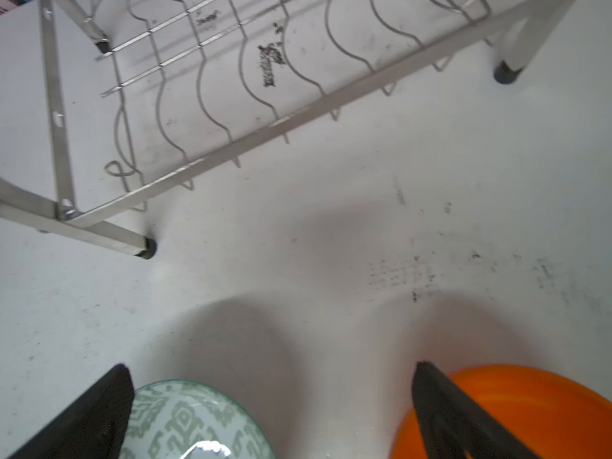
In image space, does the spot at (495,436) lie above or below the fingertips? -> Below
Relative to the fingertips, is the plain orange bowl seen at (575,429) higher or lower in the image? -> Lower
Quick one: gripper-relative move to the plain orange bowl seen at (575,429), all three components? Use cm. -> Right 13.1cm, down 4.4cm, forward 0.7cm
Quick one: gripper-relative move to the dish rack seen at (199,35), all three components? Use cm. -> Left 7.1cm, up 10.9cm, forward 27.3cm
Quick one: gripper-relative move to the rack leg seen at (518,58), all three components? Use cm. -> Right 17.3cm, up 8.9cm, forward 15.9cm
